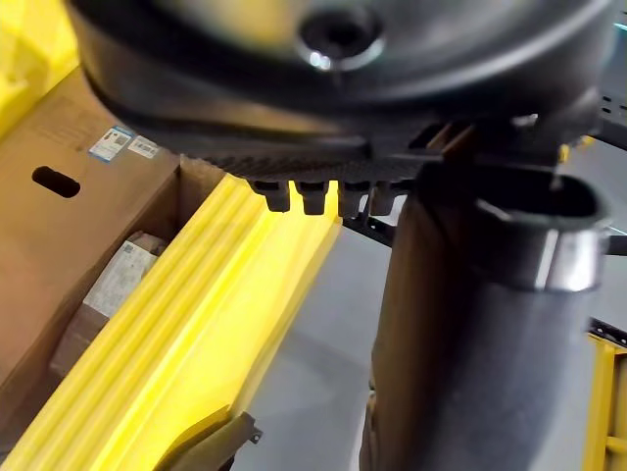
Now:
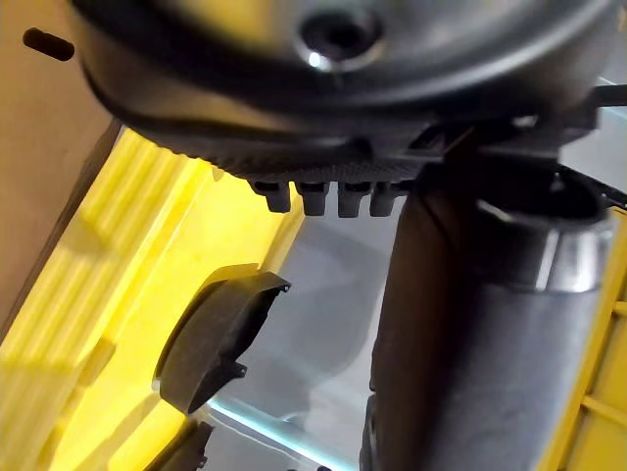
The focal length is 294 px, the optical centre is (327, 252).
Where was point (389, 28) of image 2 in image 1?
on the gripper
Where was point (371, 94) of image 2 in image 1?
on the gripper
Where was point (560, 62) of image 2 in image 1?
on the gripper
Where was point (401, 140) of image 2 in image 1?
on the gripper
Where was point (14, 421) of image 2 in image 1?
out of view
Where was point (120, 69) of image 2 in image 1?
on the gripper
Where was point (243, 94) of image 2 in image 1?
on the gripper
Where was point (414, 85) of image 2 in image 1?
on the gripper
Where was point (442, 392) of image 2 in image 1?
on the gripper
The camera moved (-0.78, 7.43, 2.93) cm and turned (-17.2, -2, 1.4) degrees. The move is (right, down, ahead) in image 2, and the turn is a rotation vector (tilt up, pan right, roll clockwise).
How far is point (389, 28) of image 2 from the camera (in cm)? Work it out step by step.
Match in image 1: it moves with the camera, so can't triangulate
Depth: about 4.1 cm
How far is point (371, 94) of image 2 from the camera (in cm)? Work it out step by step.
Match in image 1: it moves with the camera, so can't triangulate
Depth: about 4.4 cm
